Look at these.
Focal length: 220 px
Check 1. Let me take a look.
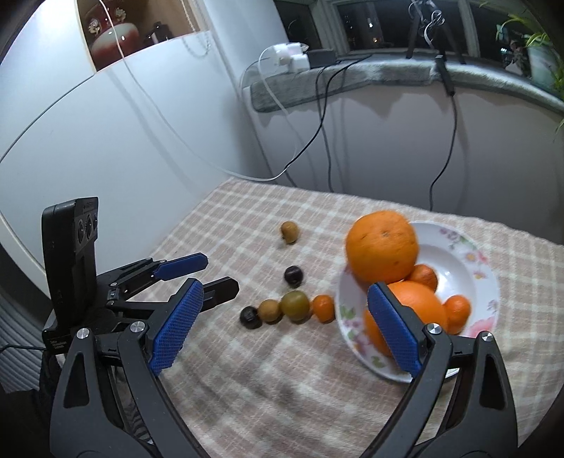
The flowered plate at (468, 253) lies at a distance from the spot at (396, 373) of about 0.151 m.
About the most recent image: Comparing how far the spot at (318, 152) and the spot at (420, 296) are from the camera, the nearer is the spot at (420, 296).
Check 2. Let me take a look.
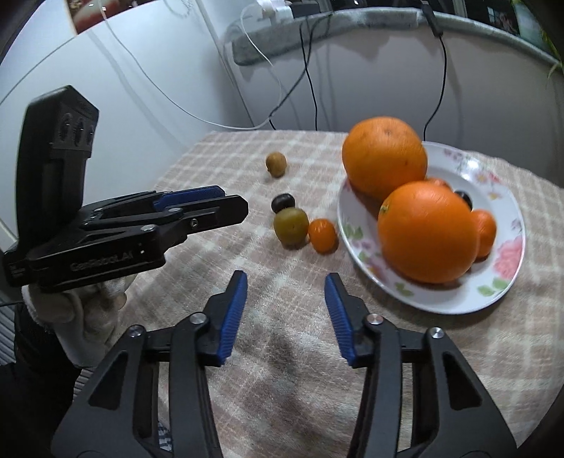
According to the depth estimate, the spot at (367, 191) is 0.161 m from the camera.
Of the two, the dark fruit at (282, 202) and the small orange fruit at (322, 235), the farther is the dark fruit.
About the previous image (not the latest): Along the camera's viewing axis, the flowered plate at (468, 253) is 0.173 m out.
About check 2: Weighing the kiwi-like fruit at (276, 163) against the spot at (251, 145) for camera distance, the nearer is the kiwi-like fruit at (276, 163).
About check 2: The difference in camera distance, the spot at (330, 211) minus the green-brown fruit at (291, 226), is 0.029 m.
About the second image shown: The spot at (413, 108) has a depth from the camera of 0.327 m.
